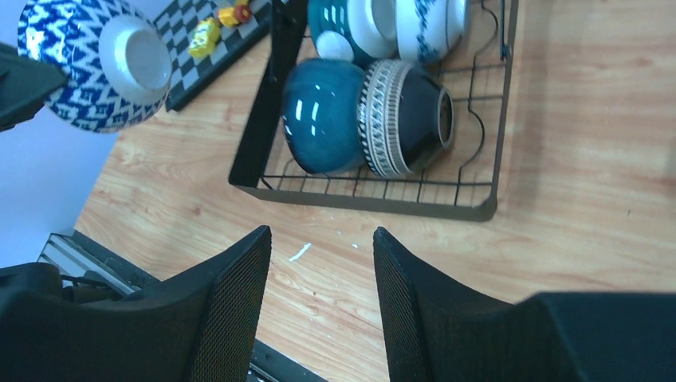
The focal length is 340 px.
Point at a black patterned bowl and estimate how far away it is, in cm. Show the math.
Location: (404, 107)
Edge pixels: (405, 62), (405, 175)
Apparent size = 175 − 62 = 113 px
Physical size ≈ 9.8 cm
Depth = focal length × physical size ÷ apparent size = 340 × 9.8 ÷ 113 = 29.5 cm
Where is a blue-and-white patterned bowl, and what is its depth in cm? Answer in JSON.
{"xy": [92, 36], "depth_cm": 24.4}
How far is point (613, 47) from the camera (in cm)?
31.7
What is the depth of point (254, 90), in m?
0.555
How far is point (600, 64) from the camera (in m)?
0.318
